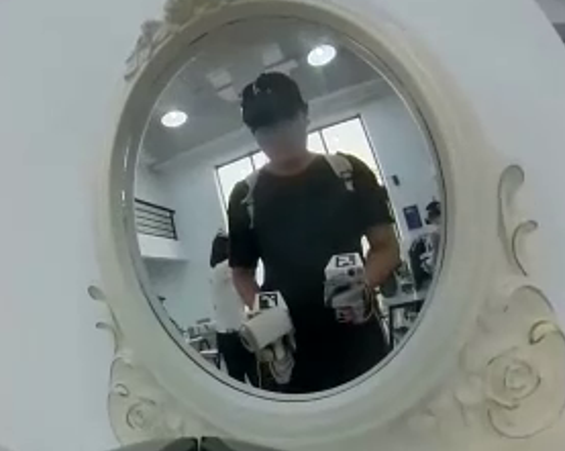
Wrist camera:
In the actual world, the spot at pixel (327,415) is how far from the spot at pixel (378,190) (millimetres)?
276 millimetres
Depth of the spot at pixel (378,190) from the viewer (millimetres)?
384 millimetres
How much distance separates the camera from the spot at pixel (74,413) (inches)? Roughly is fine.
16 inches
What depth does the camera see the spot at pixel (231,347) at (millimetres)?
398 millimetres
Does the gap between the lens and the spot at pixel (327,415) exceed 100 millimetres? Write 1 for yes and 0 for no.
1
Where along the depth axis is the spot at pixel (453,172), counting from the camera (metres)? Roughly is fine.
0.34 metres
